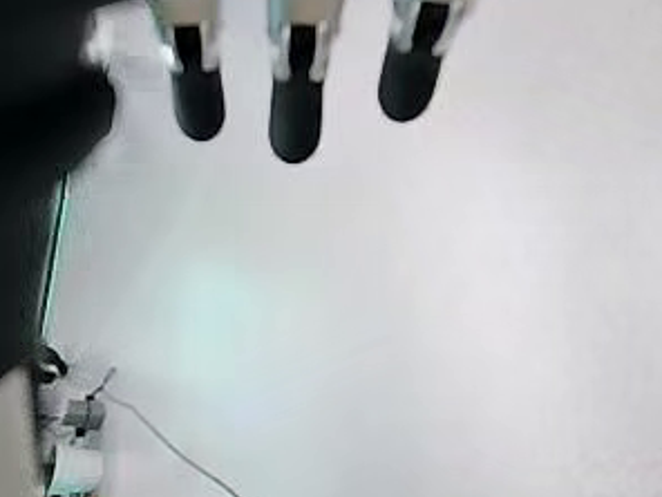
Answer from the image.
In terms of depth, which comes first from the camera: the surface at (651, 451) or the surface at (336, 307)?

the surface at (651, 451)

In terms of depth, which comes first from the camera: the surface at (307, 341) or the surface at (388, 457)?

the surface at (388, 457)

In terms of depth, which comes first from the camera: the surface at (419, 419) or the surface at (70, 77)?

the surface at (70, 77)

